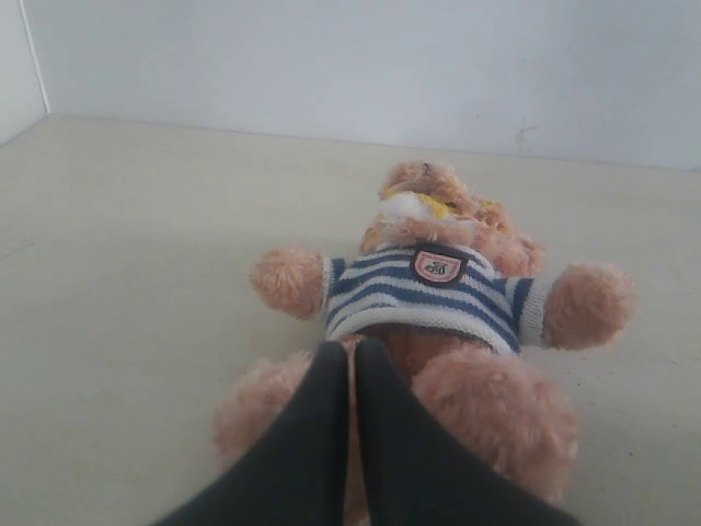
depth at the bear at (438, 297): 12 inches
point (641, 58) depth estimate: 23 inches
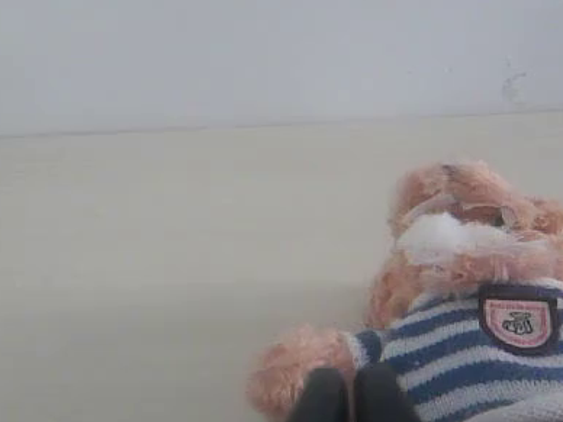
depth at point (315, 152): 25 inches
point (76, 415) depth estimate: 15 inches
